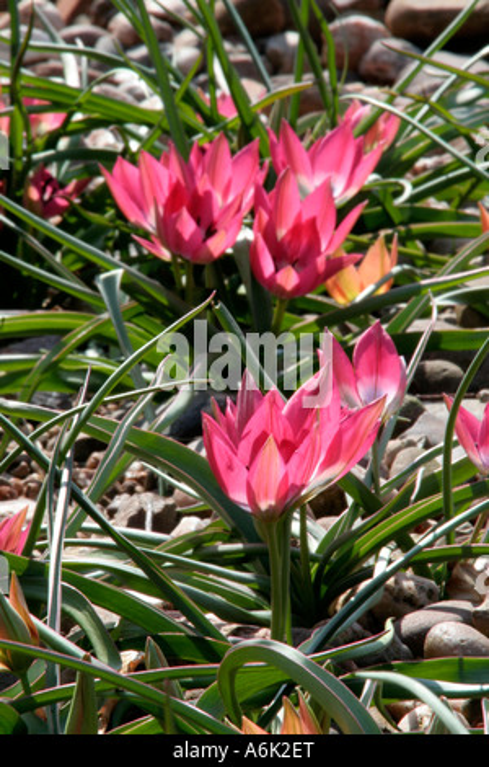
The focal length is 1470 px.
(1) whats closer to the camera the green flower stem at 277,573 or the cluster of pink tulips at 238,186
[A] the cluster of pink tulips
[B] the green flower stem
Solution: B
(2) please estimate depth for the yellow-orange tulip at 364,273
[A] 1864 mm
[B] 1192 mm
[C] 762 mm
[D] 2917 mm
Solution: C
